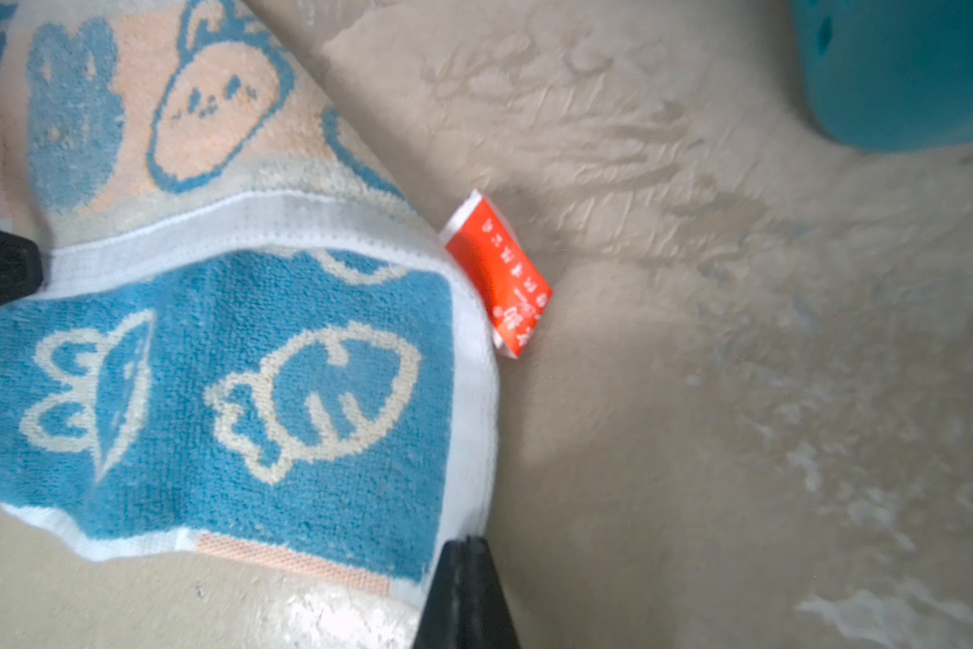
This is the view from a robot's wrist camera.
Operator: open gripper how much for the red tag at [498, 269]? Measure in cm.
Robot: 1.4
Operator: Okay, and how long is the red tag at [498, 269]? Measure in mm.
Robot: 35
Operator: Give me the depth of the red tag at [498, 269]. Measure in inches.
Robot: 4.0
